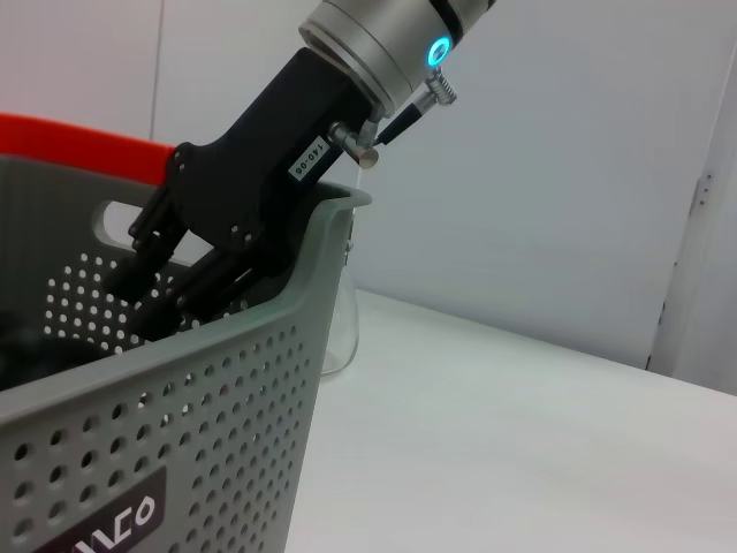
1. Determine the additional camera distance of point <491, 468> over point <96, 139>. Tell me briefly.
Point <491, 468> is farther from the camera than point <96, 139> by 10.3 cm.
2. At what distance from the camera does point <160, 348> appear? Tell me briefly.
In camera coordinates, point <160, 348> has a depth of 19.8 cm.
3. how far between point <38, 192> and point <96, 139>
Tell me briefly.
The actual distance between point <38, 192> and point <96, 139> is close to 4.8 cm.
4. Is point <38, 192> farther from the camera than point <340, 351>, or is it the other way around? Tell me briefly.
Of the two, point <38, 192> and point <340, 351>, the farther is point <340, 351>.
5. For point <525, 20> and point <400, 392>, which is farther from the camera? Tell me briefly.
Of point <525, 20> and point <400, 392>, the camera is farther from point <525, 20>.
